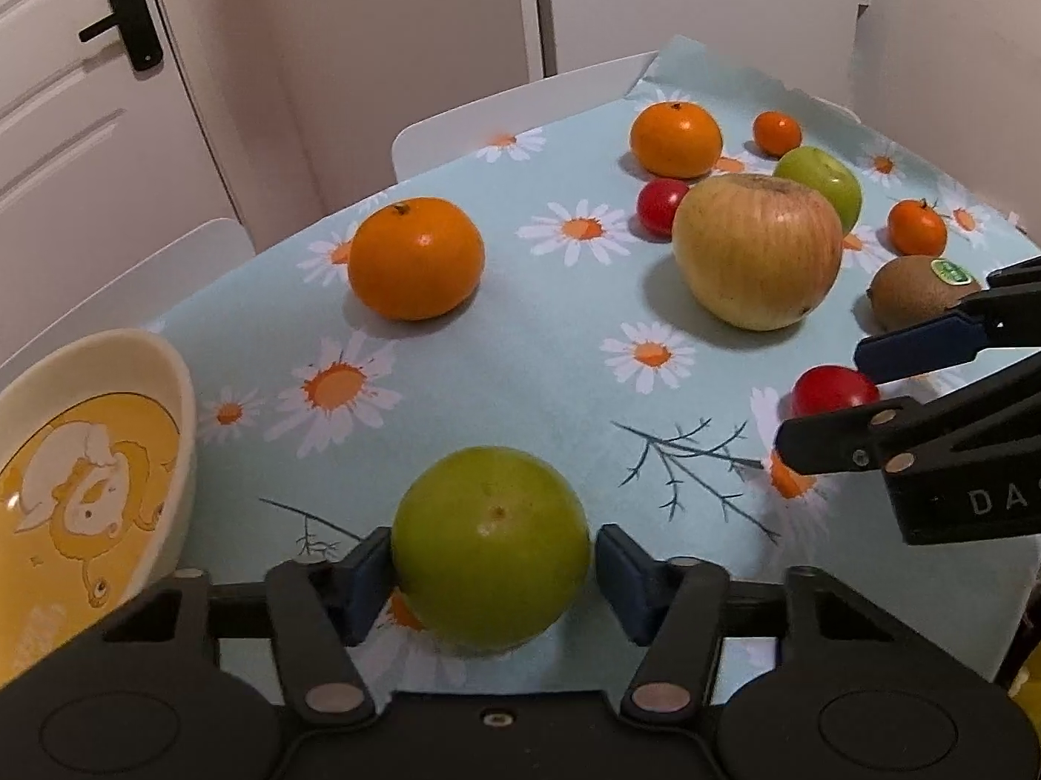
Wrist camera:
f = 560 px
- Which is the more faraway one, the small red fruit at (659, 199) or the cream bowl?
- The small red fruit
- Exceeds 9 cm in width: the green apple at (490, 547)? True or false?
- False
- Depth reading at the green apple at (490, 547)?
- 12 cm
